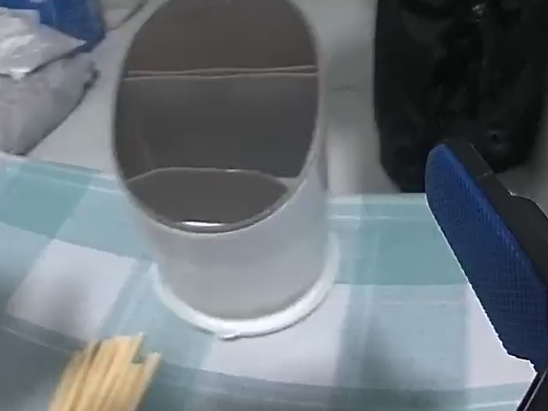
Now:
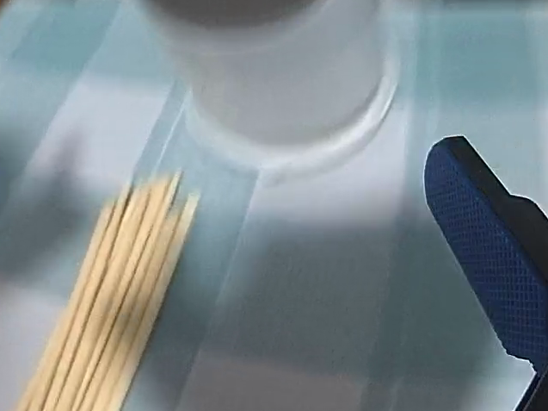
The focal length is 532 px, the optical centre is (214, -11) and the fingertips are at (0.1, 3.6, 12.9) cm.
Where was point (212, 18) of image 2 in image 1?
[186, 215]
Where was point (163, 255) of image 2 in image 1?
[127, 396]
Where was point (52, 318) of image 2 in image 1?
out of view
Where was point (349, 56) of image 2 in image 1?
[297, 248]
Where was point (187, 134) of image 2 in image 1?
[151, 300]
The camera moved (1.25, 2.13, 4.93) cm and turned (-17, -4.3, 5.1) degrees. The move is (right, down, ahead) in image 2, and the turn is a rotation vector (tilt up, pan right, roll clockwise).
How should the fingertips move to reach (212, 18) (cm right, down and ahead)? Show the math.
Match in image 1: (186, 215)
Lens distortion: large, but it has little effect on this depth
Without the rotation = (186, 215) rotated by (17, 4.3, -5.1) degrees = (239, 45)
Disparity in x = 239 − 212 = 27 px
Pixels from centre = 239 − 214 = 25 px
Depth = (focal length × move right − pixels from centre × move ahead) / disparity = (532 × 1.25 − 25 × 4.93) / 27 = (665 − 123.25) / 27 = 541.75 / 27 = 20.1 cm
Right of the camera = (x − centre x) × depth / focal length = (212 − 214) × 20.1 / 532 = -0.1 cm
Down from the camera = (y − centre y) × depth / focal length = (18 − (-11)) × 20.1 / 532 = 1.1 cm
From the fingertips = (right, down, depth) − fingertips = (-0.1, 1.1, 20.1) − (0.1, 3.6, 12.9) = (-0.2, -2.5, 7.2) cm
Would the fingertips close on that exact spot? no
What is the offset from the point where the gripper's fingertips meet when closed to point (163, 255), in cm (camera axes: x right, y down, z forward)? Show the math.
Match in image 1: (127, 396)
Lens distortion: too large to triangulate
Depth by eye ≈ 22.7 cm
Right of the camera ≈ -2.4 cm
Down from the camera ≈ 12.5 cm
From the fingertips = (right, down, depth) − fingertips = (-2.4, 12.5, 22.7) − (0.1, 3.6, 12.9) = (-2.5, 8.9, 9.8) cm
Would the fingertips close on that exact spot? no
